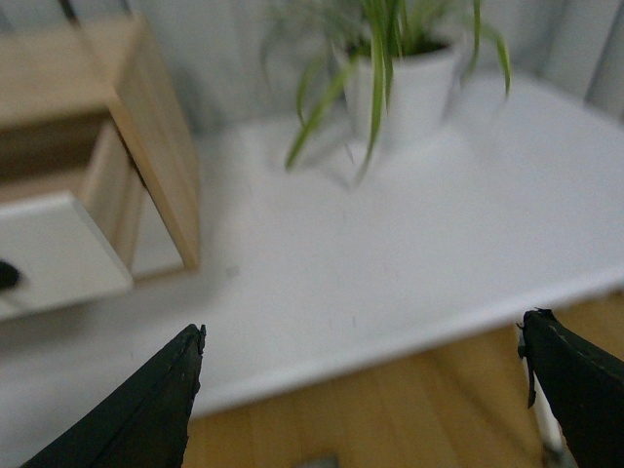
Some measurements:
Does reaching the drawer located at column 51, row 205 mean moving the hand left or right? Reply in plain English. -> To line up with the drawer located at column 51, row 205, the gripper must shift left.
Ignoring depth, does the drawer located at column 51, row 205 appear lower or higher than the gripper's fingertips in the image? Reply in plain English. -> The drawer located at column 51, row 205 is higher in the image.
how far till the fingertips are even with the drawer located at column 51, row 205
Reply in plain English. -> The forward offset of the drawer located at column 51, row 205 from the gripper's fingertips along the gripper's axis is 4 inches.
